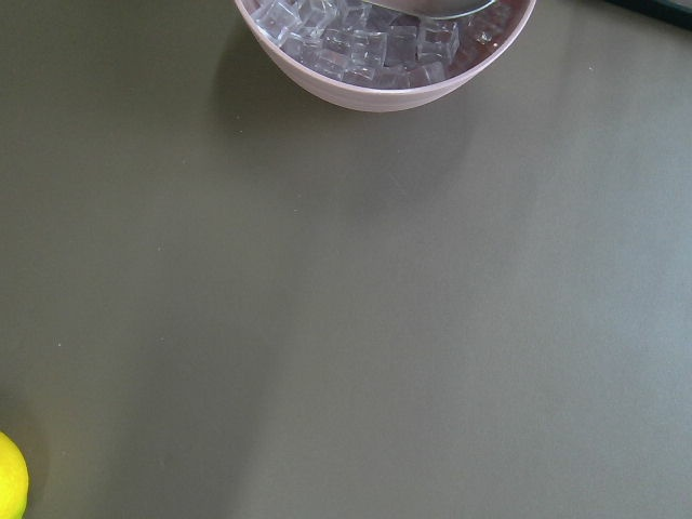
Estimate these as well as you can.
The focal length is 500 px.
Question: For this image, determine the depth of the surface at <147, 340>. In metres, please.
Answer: Around 0.36 m.

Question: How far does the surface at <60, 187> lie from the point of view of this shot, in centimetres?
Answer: That's 37 cm.

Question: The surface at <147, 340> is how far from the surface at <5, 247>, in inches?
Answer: 5 in

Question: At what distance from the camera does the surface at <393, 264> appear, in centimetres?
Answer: 37 cm from the camera.

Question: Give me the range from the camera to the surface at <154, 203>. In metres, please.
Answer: It's roughly 0.37 m from the lens.

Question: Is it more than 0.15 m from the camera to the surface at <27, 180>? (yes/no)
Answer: Yes

